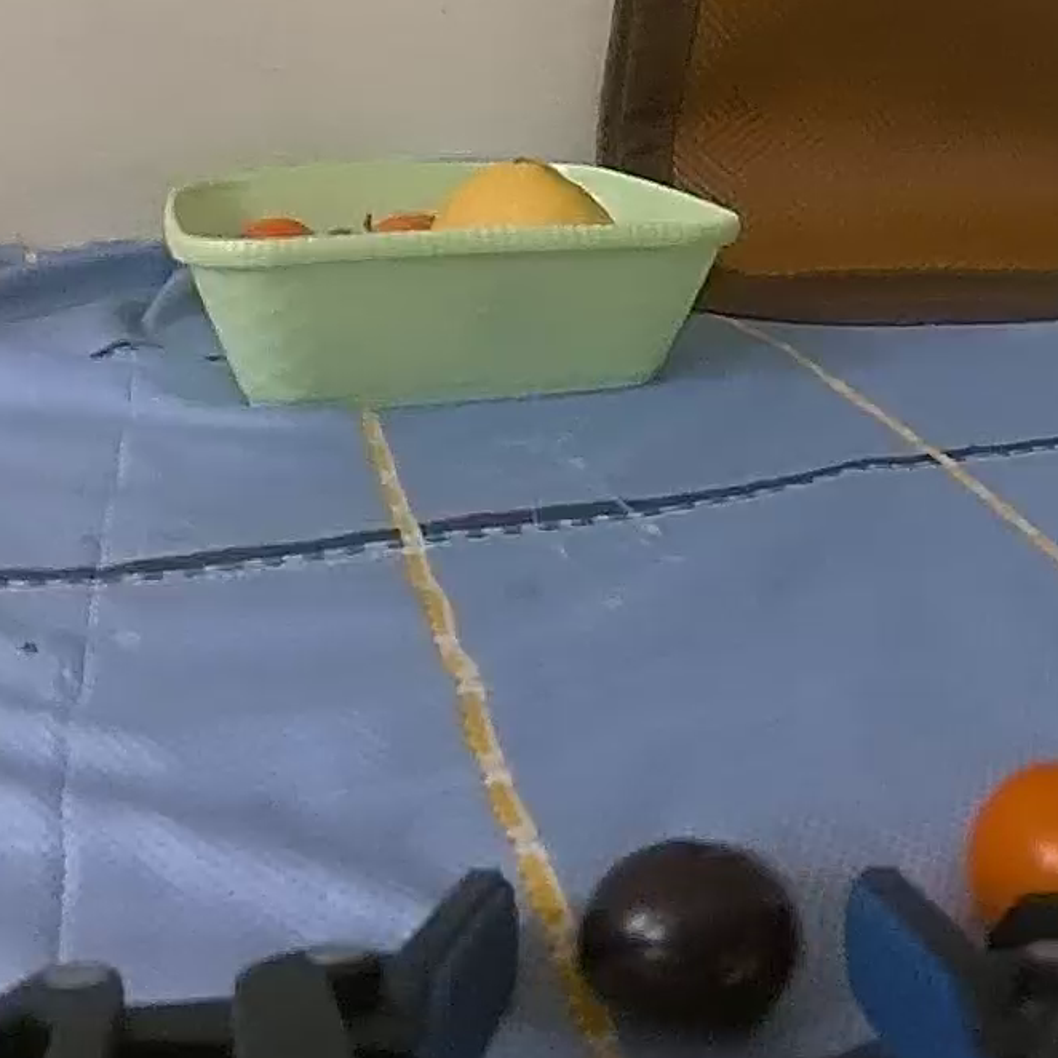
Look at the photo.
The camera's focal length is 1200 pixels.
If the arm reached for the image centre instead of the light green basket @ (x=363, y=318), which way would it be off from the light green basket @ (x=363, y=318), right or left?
right
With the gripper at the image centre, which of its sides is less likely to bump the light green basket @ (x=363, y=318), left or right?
right
